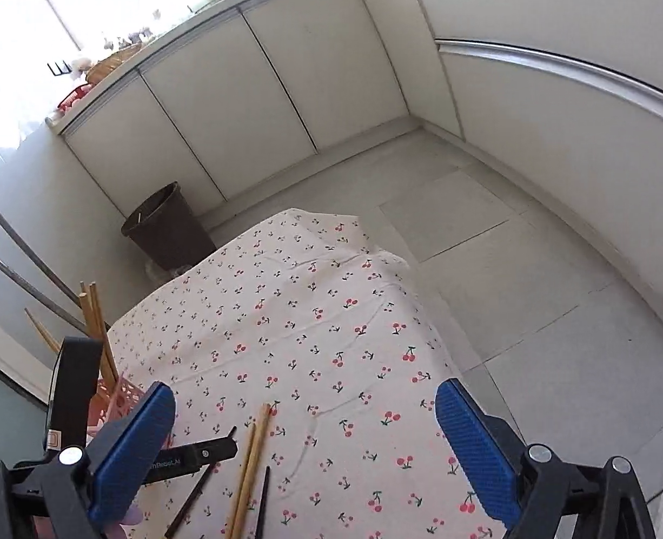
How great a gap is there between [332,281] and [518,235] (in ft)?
1.713

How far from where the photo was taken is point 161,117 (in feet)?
3.251

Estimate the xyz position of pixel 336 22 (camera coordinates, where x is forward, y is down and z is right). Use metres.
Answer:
(0.933, -0.867, 0.035)

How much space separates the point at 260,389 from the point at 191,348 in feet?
0.493

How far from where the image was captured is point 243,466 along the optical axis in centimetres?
28.2

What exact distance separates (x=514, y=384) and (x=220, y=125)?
1163 millimetres

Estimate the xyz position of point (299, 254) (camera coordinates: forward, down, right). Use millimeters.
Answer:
(489, -23, -46)

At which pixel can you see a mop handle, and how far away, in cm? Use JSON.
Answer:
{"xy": [24, 245], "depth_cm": 53.5}

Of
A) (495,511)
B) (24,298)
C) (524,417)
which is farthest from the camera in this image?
(24,298)

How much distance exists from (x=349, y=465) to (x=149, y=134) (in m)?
1.216

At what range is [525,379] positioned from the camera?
1.559 feet

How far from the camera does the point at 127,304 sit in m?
0.985

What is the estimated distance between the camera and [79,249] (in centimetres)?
84.6

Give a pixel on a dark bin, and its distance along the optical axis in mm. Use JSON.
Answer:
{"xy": [165, 228], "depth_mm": 974}

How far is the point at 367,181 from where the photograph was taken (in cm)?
112.4

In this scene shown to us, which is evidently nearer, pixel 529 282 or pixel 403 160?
pixel 529 282

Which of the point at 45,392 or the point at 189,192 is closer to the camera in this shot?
the point at 45,392

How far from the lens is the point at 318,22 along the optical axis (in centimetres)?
92.5

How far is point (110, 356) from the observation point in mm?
289
